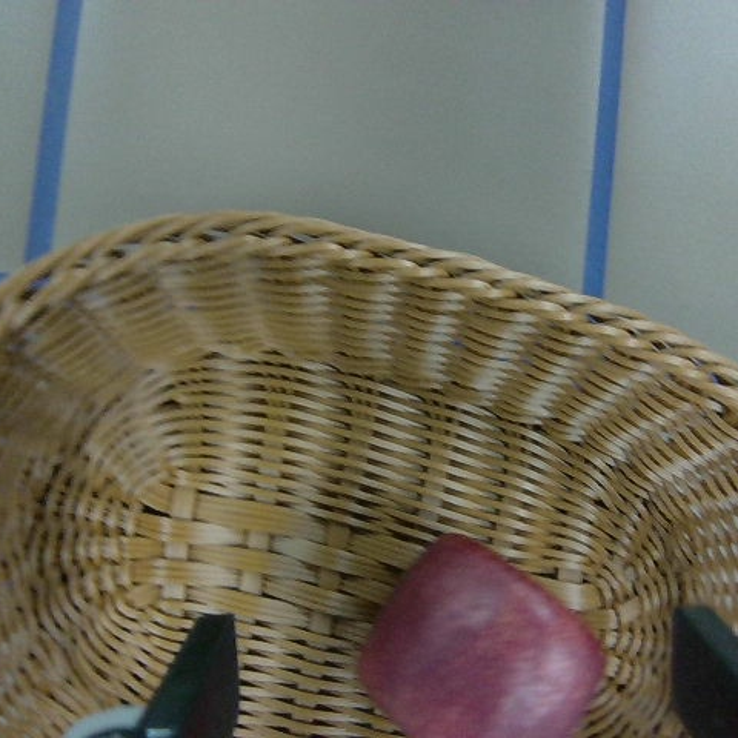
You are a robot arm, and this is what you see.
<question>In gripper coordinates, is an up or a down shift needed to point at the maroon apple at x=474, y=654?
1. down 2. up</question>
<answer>1</answer>
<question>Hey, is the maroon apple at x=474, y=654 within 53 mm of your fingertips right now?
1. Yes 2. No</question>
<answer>2</answer>
